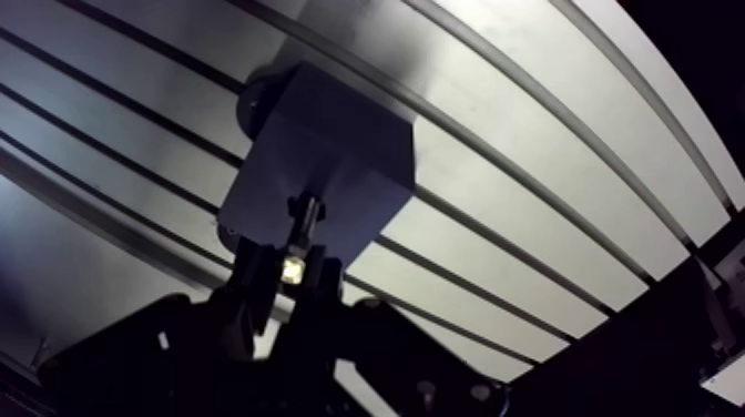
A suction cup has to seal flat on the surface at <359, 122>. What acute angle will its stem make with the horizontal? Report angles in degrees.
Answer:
0
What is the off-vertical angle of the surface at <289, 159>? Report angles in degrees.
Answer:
87
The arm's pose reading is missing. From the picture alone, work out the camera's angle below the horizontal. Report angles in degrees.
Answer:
52
